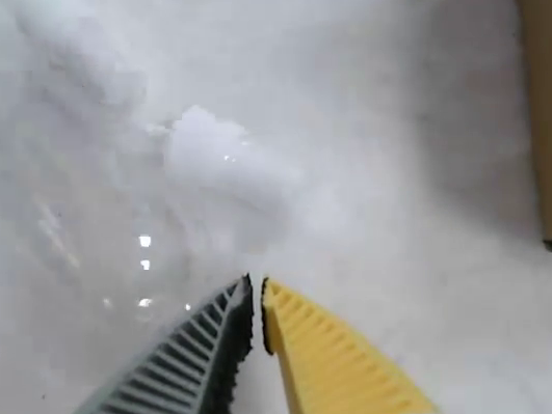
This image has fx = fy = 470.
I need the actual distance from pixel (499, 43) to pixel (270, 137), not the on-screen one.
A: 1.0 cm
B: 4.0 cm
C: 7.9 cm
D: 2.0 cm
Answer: C
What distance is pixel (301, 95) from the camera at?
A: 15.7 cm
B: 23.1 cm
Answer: A
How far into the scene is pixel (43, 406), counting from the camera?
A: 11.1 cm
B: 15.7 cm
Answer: B
